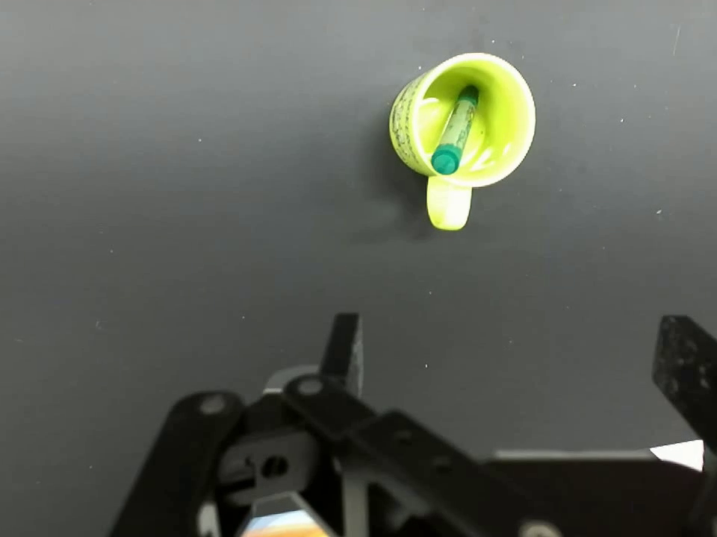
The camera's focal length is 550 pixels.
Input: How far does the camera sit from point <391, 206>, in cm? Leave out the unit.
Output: 46.4
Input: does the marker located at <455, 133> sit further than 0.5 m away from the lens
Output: No.
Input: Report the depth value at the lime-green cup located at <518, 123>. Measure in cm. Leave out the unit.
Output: 37.8
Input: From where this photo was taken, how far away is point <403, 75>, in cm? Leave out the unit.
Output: 44.2
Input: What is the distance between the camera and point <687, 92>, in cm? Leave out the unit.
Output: 47.4
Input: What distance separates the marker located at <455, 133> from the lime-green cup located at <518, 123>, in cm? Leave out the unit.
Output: 5.0
